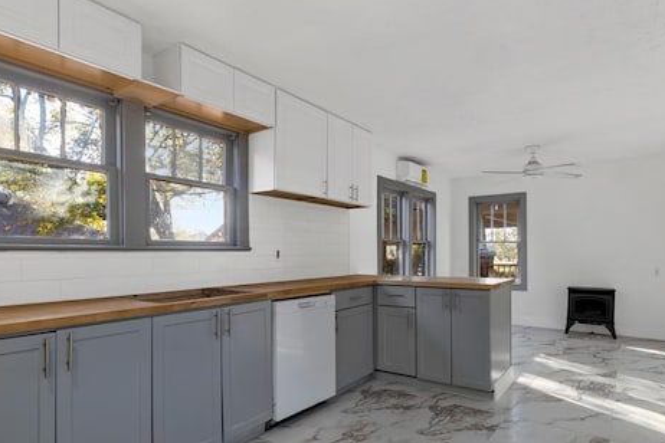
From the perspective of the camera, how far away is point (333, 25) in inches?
104

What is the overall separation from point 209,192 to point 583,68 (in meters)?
2.93

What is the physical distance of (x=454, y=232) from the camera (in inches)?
289

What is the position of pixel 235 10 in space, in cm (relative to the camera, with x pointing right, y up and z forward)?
(-53, 117, 252)

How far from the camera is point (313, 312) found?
10.5 feet

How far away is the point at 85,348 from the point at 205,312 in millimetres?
646

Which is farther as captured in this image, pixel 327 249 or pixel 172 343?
pixel 327 249

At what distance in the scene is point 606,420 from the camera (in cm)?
285

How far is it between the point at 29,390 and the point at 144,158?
159 centimetres

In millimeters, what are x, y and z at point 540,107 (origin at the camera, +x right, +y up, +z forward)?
(1903, 1034, 3847)

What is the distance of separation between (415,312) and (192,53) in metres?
2.63

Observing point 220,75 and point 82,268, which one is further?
point 220,75

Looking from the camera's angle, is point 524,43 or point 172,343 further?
point 524,43

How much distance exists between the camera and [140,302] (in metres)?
2.37

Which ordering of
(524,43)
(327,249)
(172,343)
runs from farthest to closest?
(327,249) → (524,43) → (172,343)

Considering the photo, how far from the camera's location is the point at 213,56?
305 centimetres

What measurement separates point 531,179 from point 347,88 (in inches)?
170

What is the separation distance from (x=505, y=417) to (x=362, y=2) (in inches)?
115

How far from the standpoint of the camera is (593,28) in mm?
2513

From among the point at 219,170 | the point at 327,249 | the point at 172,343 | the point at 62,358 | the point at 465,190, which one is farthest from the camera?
the point at 465,190

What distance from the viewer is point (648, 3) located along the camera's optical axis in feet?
7.37

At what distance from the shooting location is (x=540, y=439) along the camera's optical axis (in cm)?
259

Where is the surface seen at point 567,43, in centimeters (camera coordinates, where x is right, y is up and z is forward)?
(150, 112, 271)
